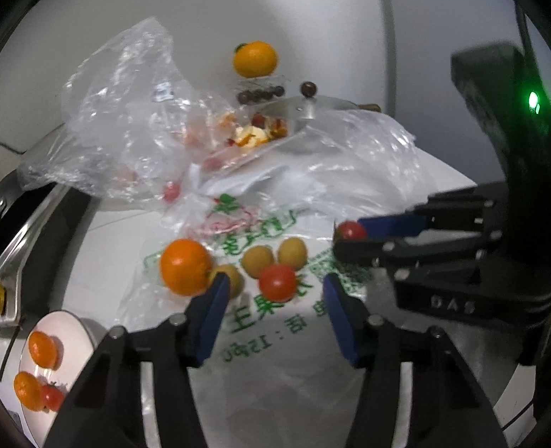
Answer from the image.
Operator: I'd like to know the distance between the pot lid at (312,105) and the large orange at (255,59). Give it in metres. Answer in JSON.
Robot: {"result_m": 0.186}
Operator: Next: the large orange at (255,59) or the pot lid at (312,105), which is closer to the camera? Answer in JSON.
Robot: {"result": "pot lid"}
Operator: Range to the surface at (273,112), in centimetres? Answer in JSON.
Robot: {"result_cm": 31.1}
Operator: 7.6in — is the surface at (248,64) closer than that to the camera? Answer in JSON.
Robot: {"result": false}
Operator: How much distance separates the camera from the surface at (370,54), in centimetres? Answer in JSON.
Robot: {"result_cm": 53.3}
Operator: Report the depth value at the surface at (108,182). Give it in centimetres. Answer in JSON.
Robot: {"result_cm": 25.0}
